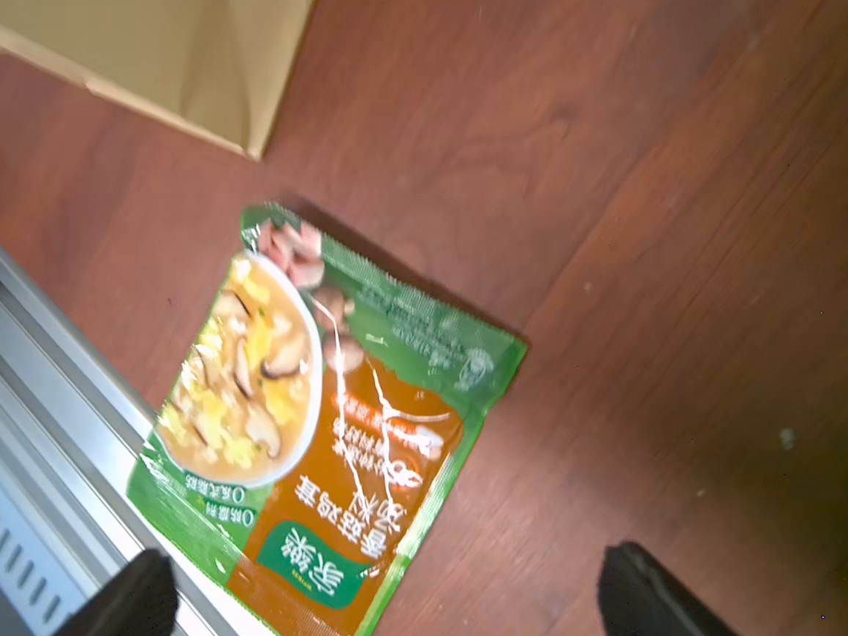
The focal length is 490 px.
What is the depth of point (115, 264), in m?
0.247
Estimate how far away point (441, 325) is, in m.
0.186
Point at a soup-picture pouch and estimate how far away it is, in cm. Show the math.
Position in the image: (340, 384)
Endpoints: (219, 583), (389, 275)
Size in pixels = √((389 - 219)² + (583 - 275)²) = 352 px
Physical size ≈ 14.4 cm
Depth = focal length × physical size / size in pixels = 490 × 14.4 / 352 = 20.0 cm
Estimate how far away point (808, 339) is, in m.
0.157
